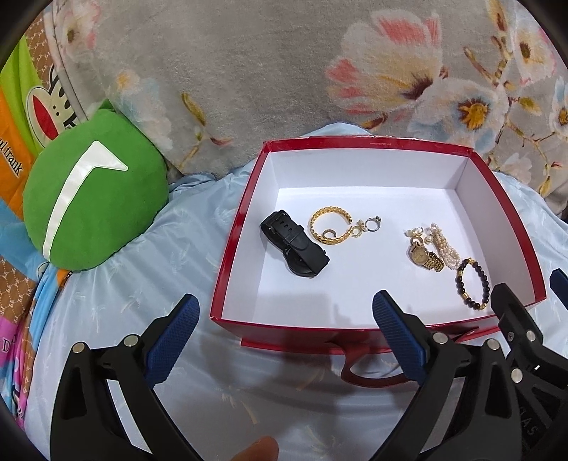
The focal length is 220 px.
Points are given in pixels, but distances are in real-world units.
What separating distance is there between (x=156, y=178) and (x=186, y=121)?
0.13 meters

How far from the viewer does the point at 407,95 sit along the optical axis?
244 mm

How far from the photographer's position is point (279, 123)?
0.33 metres

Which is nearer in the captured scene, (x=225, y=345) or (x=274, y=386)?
(x=274, y=386)

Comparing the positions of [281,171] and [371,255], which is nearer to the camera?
[371,255]

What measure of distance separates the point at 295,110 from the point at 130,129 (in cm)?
31.5

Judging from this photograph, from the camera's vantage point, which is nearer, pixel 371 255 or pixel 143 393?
pixel 143 393

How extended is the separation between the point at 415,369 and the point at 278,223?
0.20 meters

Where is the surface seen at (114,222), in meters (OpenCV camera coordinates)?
(-0.307, -0.015, 0.307)

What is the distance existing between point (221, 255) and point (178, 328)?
20.4cm

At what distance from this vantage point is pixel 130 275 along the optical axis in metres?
0.28

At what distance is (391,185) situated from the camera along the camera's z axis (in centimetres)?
31.3

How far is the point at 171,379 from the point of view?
0.579 feet

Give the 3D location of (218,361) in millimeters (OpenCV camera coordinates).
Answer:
(-69, 139, 193)

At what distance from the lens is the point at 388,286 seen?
22.3cm

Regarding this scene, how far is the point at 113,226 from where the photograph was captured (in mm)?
308

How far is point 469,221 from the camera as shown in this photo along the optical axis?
24.9cm

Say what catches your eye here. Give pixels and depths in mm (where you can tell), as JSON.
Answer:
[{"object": "green cushion", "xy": [92, 206]}, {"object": "gold chain bracelet", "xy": [327, 224]}, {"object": "grey floral blanket", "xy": [284, 78], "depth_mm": 258}, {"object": "black bead bracelet", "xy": [471, 284]}, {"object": "gold watch", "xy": [424, 257], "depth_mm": 220}, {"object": "black watch", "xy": [294, 248], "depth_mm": 235}]
